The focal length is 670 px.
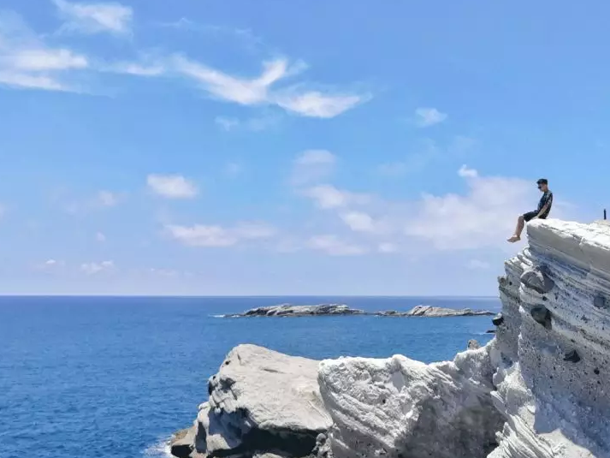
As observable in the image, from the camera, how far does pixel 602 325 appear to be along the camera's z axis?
44.7 feet

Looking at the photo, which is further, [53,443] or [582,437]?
[53,443]

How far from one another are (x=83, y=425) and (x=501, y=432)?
51.3 metres

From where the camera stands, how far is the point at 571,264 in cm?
1459

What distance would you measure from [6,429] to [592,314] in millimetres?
56473

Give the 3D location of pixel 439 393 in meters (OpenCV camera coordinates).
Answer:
(3.86, 4.70, 19.42)

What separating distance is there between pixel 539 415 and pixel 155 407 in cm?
5773

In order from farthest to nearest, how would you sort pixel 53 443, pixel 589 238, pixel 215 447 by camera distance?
pixel 53 443 > pixel 215 447 > pixel 589 238

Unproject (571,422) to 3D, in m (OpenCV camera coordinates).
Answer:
(5.66, 4.11, 14.36)

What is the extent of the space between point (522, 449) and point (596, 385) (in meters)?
2.29

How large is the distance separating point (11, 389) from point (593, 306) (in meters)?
78.4

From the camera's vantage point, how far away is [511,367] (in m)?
16.9

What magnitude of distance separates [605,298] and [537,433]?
3417 millimetres

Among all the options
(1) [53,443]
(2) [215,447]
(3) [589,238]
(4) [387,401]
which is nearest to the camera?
(3) [589,238]

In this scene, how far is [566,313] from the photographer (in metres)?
14.6

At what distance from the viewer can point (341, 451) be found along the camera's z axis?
71.2 ft

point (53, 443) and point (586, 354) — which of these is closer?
point (586, 354)

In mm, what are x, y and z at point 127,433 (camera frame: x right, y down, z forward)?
(-14583, 16760, 56488)

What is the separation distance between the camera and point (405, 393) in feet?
65.4

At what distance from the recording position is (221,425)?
46.3 meters

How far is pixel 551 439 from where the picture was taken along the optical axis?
14.4 metres

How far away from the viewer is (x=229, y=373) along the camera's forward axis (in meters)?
48.8

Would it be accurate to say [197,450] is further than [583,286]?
Yes
